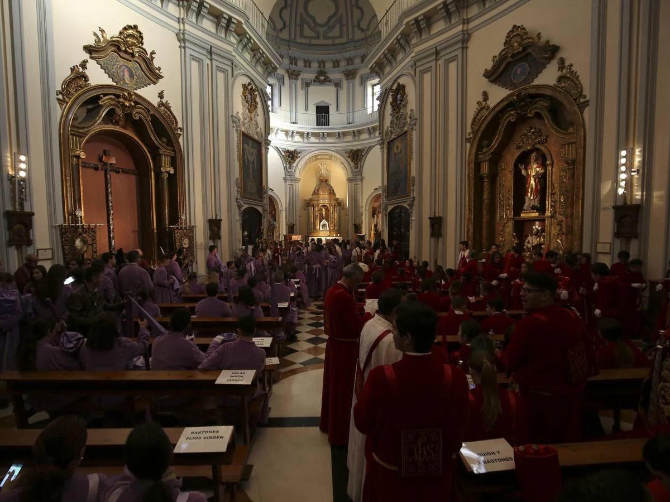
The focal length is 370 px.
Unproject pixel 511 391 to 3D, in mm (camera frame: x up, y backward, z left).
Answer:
(-1010, -2703, -1260)

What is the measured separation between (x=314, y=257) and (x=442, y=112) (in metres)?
6.33

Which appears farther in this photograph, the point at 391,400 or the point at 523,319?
the point at 523,319

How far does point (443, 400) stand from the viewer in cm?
179

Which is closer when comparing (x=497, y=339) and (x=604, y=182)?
(x=497, y=339)

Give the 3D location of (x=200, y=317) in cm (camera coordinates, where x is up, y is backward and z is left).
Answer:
(-101, -570, 206)

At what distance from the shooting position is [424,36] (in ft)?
41.6

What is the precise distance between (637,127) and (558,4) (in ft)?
13.0

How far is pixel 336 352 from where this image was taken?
3.71 m

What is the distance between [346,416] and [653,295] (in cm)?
675

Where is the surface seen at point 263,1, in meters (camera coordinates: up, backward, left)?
(11.07, -16.54, 3.16)

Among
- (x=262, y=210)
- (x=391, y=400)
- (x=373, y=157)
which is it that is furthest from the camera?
(x=373, y=157)

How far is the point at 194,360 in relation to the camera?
3742 mm

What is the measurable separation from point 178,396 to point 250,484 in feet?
3.31

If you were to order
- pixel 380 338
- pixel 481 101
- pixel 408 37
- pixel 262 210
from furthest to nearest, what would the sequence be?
pixel 262 210 → pixel 408 37 → pixel 481 101 → pixel 380 338

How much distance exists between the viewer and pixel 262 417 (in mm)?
4322

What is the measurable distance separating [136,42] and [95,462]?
36.1 feet

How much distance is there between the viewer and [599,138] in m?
8.43

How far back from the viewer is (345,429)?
3811mm

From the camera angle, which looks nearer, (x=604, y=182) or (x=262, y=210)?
(x=604, y=182)

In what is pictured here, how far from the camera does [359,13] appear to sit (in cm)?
2247

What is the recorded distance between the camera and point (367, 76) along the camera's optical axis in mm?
22537

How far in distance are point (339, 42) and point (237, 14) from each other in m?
12.3
